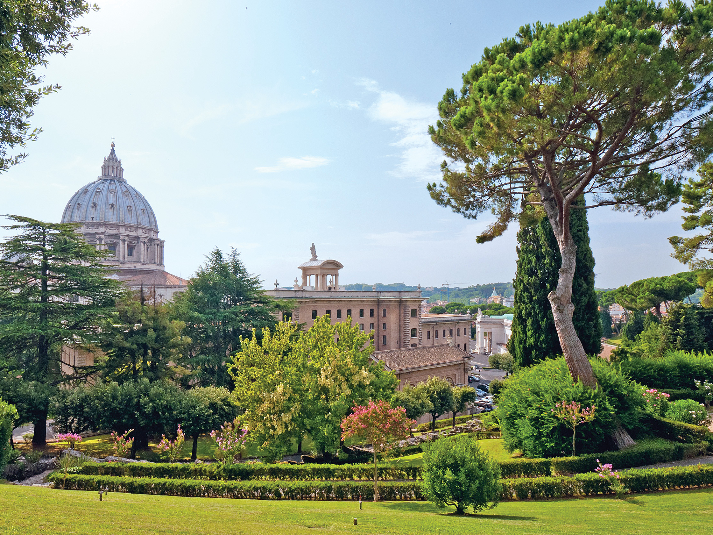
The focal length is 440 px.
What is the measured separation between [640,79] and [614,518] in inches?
486

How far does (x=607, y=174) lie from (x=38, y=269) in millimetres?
29377

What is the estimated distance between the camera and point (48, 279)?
2388cm

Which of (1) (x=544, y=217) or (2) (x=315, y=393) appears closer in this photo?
(2) (x=315, y=393)

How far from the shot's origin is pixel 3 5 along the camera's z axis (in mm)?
7323

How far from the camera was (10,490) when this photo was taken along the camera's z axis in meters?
10.3

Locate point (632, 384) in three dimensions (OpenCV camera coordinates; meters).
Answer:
(10.64, 4.54, 17.93)

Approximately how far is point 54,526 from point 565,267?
1751 centimetres

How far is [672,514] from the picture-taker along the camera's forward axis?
35.5ft

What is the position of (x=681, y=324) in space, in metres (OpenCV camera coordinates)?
(25.36, 4.53, 36.66)

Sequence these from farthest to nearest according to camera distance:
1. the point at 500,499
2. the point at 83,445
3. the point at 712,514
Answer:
the point at 83,445, the point at 500,499, the point at 712,514

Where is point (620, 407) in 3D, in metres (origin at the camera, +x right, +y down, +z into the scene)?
(9.54, 5.11, 16.81)

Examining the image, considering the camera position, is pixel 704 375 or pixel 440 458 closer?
pixel 440 458

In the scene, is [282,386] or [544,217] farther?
[544,217]

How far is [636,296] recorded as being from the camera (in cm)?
5981

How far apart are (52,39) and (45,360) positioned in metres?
21.0

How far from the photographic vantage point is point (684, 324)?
3662cm

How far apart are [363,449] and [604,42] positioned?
19.1 m

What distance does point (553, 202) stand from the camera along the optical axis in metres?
18.5

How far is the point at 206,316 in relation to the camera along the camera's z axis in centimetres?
3391

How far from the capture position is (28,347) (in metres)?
23.7

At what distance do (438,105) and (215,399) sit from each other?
1862cm

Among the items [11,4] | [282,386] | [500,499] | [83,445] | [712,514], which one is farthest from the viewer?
[83,445]
